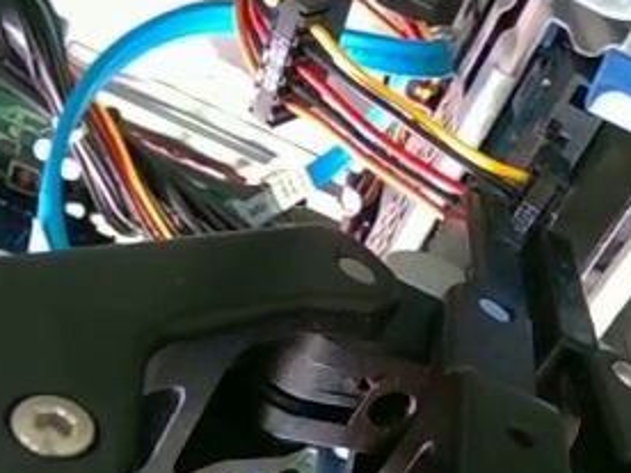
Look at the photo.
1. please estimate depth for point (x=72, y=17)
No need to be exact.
about 33 centimeters
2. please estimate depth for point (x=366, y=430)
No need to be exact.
about 11 centimeters
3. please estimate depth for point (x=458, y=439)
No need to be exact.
about 9 centimeters
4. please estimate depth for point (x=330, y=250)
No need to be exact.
about 12 centimeters
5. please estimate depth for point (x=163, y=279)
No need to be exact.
about 10 centimeters
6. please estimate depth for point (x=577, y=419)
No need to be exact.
about 11 centimeters
